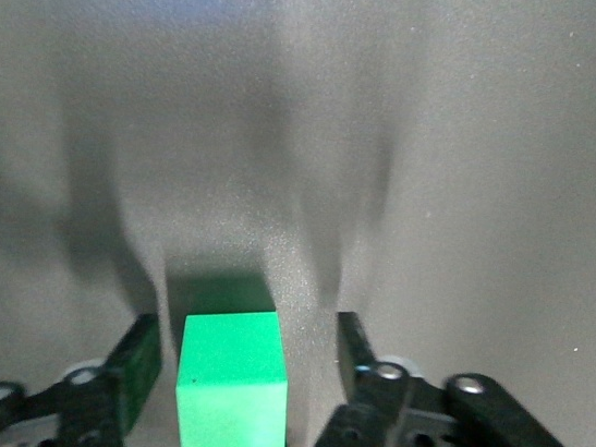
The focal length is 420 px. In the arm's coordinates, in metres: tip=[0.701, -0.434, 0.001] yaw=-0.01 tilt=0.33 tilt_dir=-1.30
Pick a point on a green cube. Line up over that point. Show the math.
Green cube: pixel (231, 375)
Spot straight below the gripper: (249, 349)
Error right in the picture ≈ -0.006 m
Error up in the picture ≈ 0.018 m, after correcting for the viewing angle (in raw pixels, the point is below the landing spot)
Picture right, in the arm's axes = (cos(yaw), sin(yaw)) = (cos(-0.01), sin(-0.01)) = (1.000, -0.010)
Picture up, in the arm's axes = (-sin(yaw), cos(yaw)) = (0.010, 1.000)
Move = error right * picture right + error up * picture up = -0.006 * (1.000, -0.010) + 0.018 * (0.010, 1.000) = (-0.006, 0.018) m
Goal = tip + move = (0.701, -0.434) + (-0.006, 0.018) = (0.695, -0.416) m
Distance to move = sqrt((-0.006)^2 + 0.018^2) = 0.019 m
Lined up before moving (within 0.02 m)? 0.019 < 0.02, so yes
